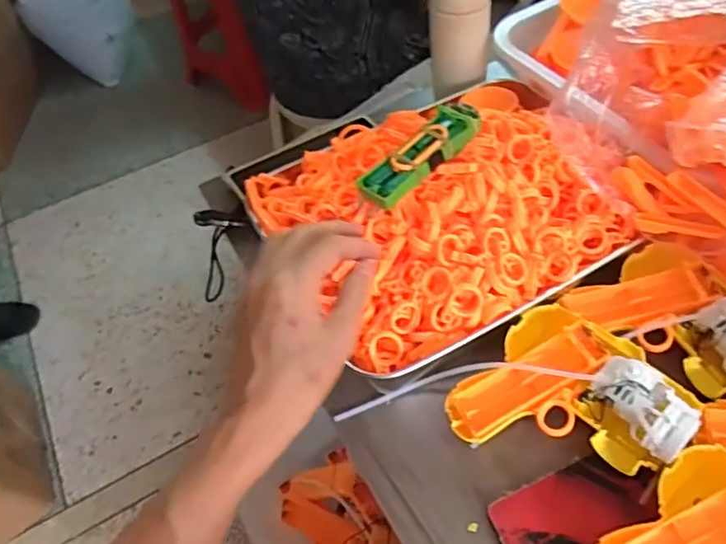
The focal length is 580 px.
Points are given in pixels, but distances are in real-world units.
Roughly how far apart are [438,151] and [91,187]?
1.48 meters

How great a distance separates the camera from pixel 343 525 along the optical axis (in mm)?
638

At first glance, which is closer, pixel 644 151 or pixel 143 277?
pixel 644 151

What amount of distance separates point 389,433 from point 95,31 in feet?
5.93

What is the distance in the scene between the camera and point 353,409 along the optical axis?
430 mm

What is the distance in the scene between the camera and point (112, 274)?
4.839 feet

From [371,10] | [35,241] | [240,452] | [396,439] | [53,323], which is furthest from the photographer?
[35,241]

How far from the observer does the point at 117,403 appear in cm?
126.7

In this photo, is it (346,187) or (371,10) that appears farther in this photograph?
(371,10)

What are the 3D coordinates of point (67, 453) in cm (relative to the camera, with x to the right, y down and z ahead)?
(-57.6, 35.7, 119.1)

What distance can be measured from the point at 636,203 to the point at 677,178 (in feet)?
0.11

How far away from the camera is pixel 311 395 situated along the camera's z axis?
0.32 meters

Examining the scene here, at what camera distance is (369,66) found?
0.98m

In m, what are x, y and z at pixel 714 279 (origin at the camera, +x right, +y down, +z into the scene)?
(0.263, 0.005, 0.416)

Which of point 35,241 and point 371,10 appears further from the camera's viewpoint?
point 35,241

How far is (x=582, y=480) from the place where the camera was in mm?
379

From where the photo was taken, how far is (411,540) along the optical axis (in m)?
0.37

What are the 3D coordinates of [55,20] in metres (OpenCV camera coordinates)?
(-0.944, -0.779, 1.881)

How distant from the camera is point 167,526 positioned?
29.8 centimetres

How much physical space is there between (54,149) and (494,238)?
1619mm

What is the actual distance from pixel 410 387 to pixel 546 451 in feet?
0.35

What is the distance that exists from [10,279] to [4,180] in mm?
332

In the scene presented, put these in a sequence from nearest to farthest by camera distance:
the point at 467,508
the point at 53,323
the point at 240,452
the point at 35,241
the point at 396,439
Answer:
the point at 240,452 → the point at 467,508 → the point at 396,439 → the point at 53,323 → the point at 35,241
